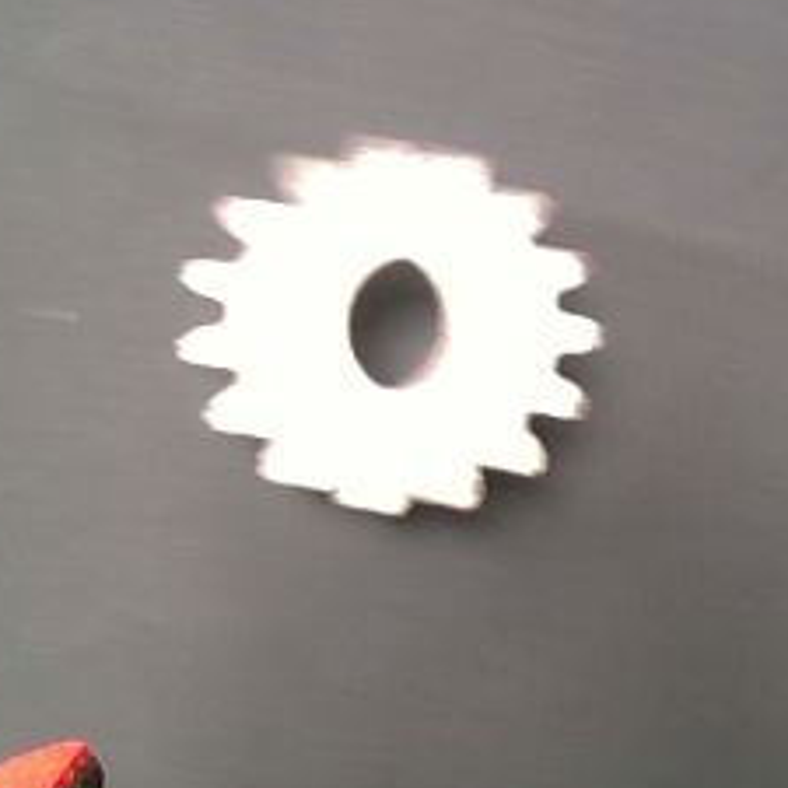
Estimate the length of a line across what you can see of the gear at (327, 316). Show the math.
Real span ≈ 4.3 cm
Edges: (197, 292), (558, 360)
Apparent span = √((558 − 197)² + (360 − 292)²) = 367 px
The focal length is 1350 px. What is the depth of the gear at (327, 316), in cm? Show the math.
Depth = focal length × real span ÷ apparent span = 1350 × 4.3 ÷ 367 = 15.8 cm
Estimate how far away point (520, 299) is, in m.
0.158
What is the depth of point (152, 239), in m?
0.167
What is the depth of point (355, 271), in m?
0.155
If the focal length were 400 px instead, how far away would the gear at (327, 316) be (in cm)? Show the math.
Depth = focal length × real span ÷ apparent span = 400 × 4.3 ÷ 367 = 4.7 cm
